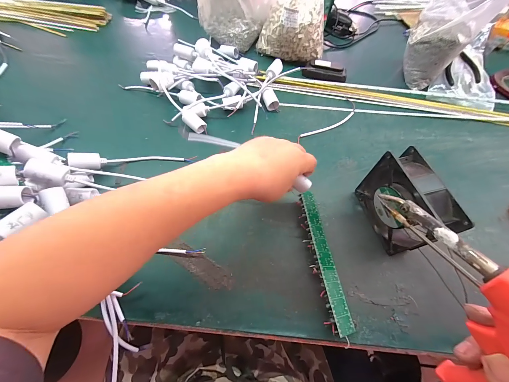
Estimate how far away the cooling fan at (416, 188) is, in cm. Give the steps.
Endpoints: (378, 161), (424, 245)
Real size ~ 13.9 cm
Size in the image = sqrt((424 - 378)**2 + (245 - 161)**2) = 96 px
Focal length ~ 210 px
Depth = focal length * real size / size in the image = 210 * 13.9 / 96 = 30.4 cm
